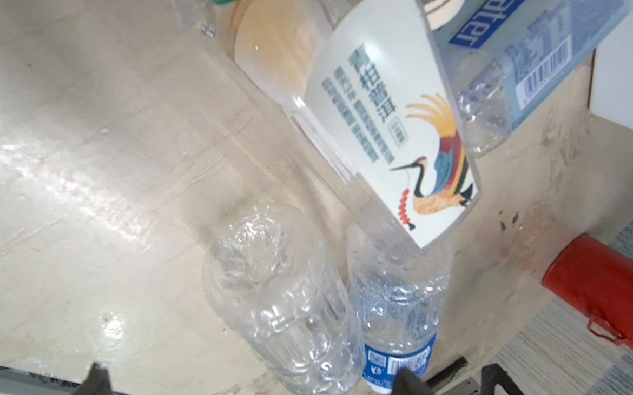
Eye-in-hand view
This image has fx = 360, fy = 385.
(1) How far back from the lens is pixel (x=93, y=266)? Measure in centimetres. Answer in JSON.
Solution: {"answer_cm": 15.9}
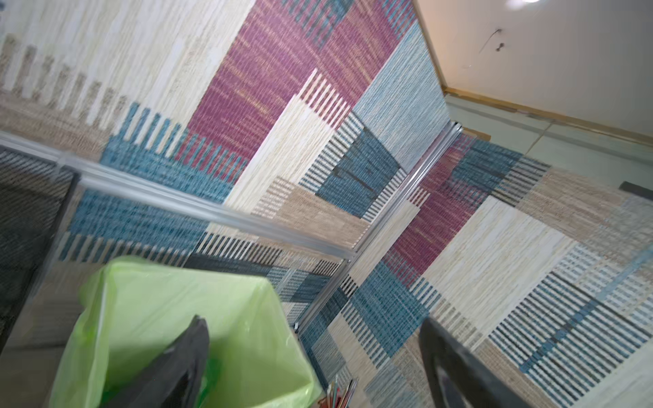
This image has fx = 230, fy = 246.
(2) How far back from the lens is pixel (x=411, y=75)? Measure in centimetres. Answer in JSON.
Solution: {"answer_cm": 56.4}
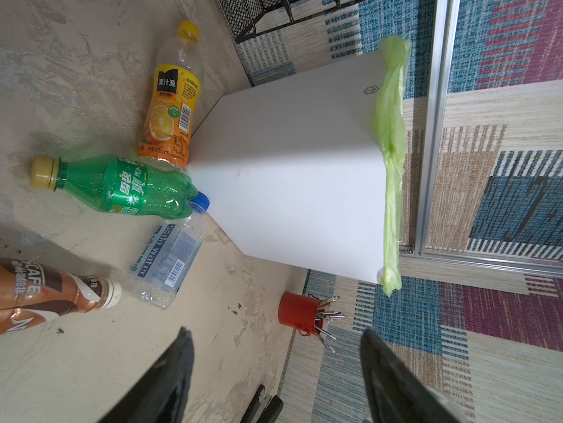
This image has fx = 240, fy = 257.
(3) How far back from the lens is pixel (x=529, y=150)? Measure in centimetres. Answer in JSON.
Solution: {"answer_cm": 49.1}
